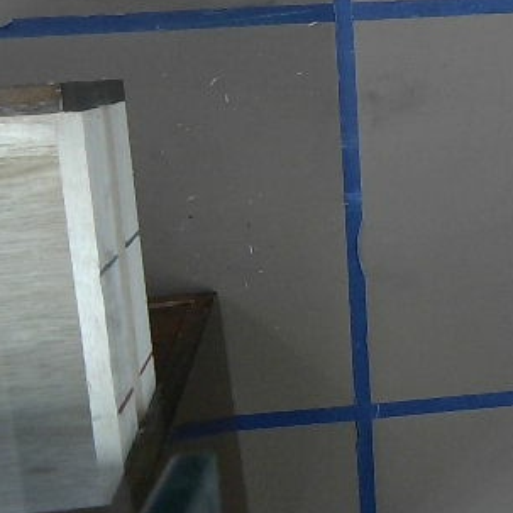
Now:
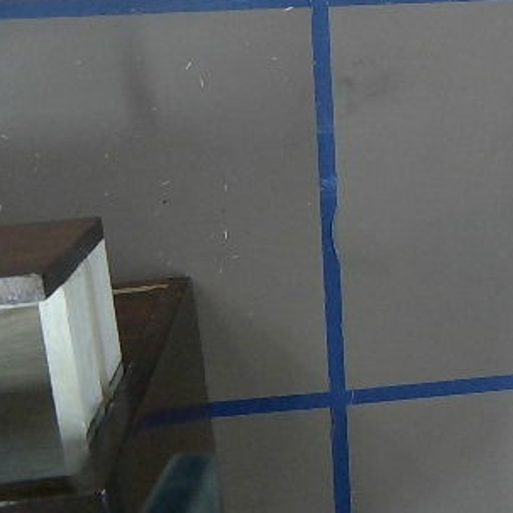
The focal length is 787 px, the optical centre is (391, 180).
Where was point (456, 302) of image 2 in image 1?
[482, 316]
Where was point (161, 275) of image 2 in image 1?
[188, 290]
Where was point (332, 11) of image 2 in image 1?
[357, 25]
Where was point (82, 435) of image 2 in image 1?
[119, 460]
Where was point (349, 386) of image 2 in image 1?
[375, 400]
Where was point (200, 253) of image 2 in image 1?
[226, 268]
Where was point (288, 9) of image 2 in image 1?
[313, 24]
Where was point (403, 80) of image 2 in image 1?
[429, 94]
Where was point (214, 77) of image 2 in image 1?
[239, 92]
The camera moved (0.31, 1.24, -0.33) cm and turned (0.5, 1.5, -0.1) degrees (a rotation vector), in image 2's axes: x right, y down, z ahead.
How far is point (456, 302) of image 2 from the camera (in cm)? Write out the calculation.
Match in image 1: (482, 316)
Lens distortion: small
With the camera's turn undone = (482, 316) rotated by (-0.5, -1.5, 0.1) degrees = (461, 323)
Parallax in y = 323 - 302 = 21 px
Pixels from centre = 323 - 180 = 143 px
Depth = (focal length × move down - pixels from centre × move ahead) / parallax = (787 × 1.24 - 143 × (-0.33)) / 21 = (975.88 - (-47.19)) / 21 = 1023.07 / 21 = 48.7 cm
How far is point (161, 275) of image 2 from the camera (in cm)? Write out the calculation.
Match in image 1: (188, 290)
Lens distortion: small
With the camera's turn undone = (188, 290) rotated by (-0.5, -1.5, 0.1) degrees = (165, 297)
Parallax in y = 297 - 275 = 22 px
Pixels from centre = 297 - 180 = 117 px
Depth = (focal length × move down - pixels from centre × move ahead) / parallax = (787 × 1.24 - 117 × (-0.33)) / 22 = (975.88 - (-38.61)) / 22 = 1014.49 / 22 = 46.1 cm
